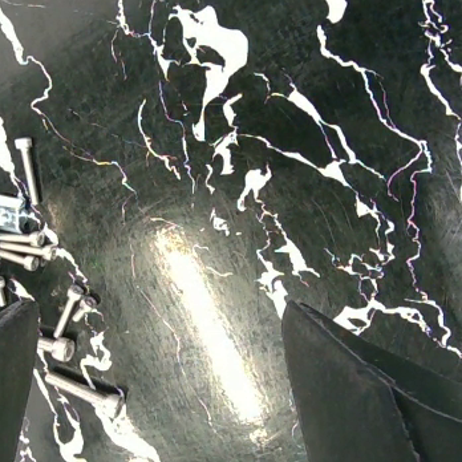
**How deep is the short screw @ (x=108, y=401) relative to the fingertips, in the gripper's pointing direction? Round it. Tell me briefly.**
The short screw @ (x=108, y=401) is 4 cm ahead.

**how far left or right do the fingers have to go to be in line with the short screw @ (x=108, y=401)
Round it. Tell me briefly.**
Looks like 3 cm left.

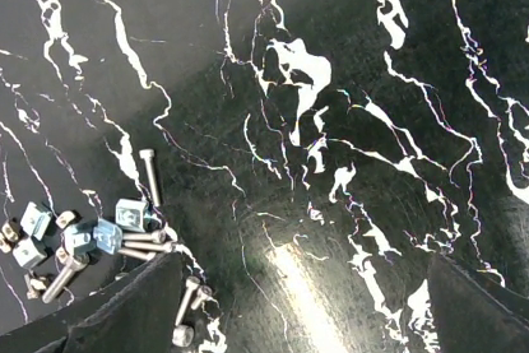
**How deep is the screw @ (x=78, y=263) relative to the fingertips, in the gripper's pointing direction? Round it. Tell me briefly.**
The screw @ (x=78, y=263) is 9 cm ahead.

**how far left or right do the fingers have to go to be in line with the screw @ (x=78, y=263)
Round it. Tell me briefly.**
Looks like 15 cm left.

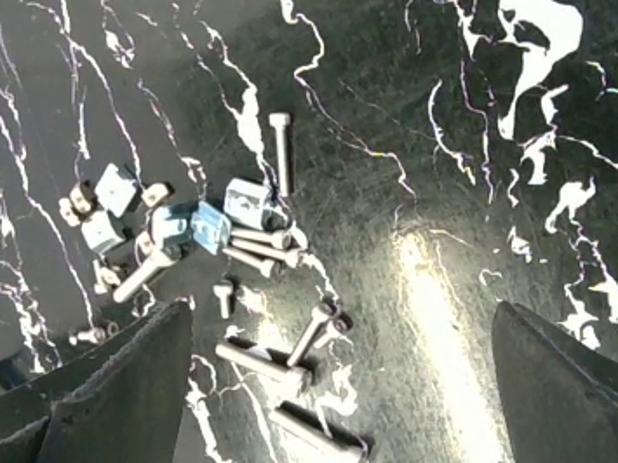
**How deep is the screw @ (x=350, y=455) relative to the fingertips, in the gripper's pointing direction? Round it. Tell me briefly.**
The screw @ (x=350, y=455) is 3 cm ahead.

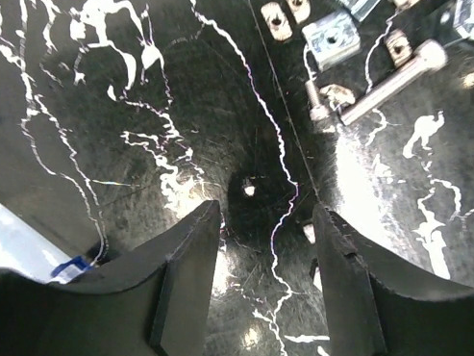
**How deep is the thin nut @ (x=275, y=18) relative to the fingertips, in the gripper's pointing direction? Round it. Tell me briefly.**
The thin nut @ (x=275, y=18) is 7 cm ahead.

